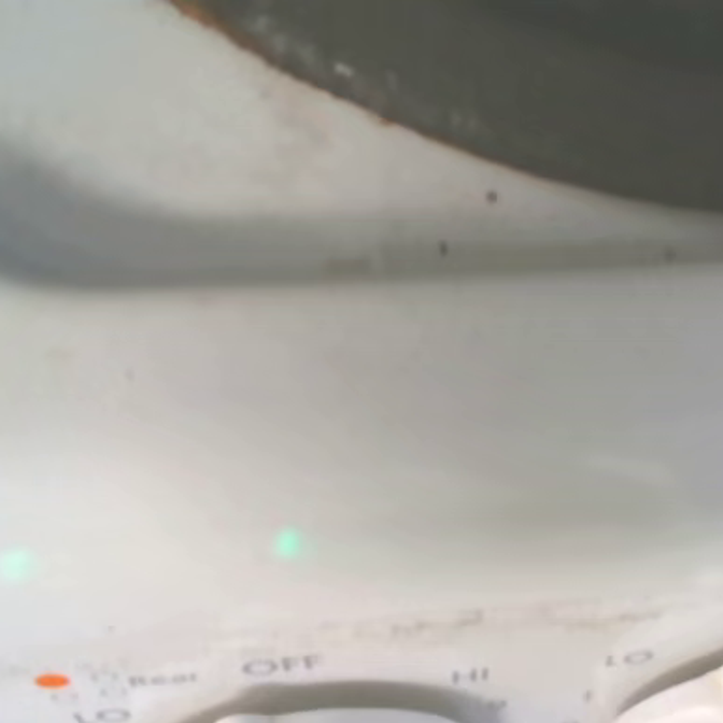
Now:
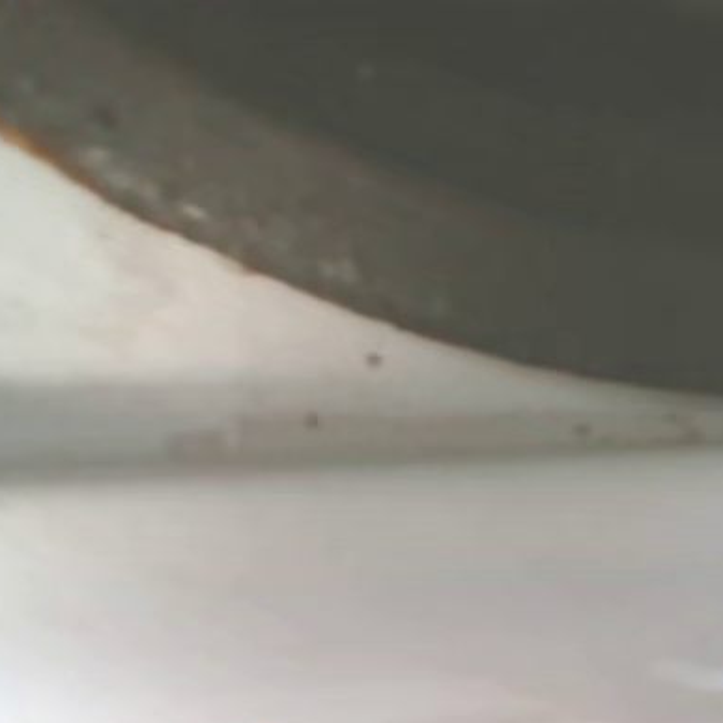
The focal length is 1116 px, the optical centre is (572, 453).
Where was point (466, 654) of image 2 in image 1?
[584, 427]
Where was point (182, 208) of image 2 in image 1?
[334, 66]
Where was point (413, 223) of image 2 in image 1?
[526, 73]
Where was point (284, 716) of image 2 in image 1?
[438, 479]
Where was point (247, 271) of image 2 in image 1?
[385, 122]
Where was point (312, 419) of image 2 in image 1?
[442, 247]
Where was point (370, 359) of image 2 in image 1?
[490, 196]
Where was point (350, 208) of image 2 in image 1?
[473, 62]
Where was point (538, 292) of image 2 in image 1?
[631, 131]
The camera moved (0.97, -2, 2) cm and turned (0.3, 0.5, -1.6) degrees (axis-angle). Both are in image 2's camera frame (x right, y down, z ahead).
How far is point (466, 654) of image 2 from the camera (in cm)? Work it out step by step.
In image 1: (584, 427)
Lens distortion: small
Without the rotation = (584, 427) rotated by (-0.3, -0.5, 1.6) degrees = (575, 433)
Shift in y = 433 − 654 = -221 px
Pixels from centre = 433 − 453 = -20 px
Depth = (focal length × move down − pixels from centre × move ahead) ÷ shift = (1116 × (-2) − (-20) × 2) ÷ (-221) = (-2232 − (-40)) ÷ (-221) = -2192 ÷ (-221) = 9.9 cm
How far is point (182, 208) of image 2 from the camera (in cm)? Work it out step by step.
In image 1: (334, 66)
Lens distortion: small
Without the rotation = (334, 66) rotated by (-0.3, -0.5, 1.6) degrees = (335, 65)
Shift in x = 335 − 182 = 153 px
Pixels from centre = 335 − 572 = -237 px
Depth = (focal length × move right − pixels from centre × move ahead) ÷ shift = (1116 × 0.97 − (-237) × 2) ÷ 153 = (1082.52 − (-474)) ÷ 153 = 1556.52 ÷ 153 = 10.2 cm
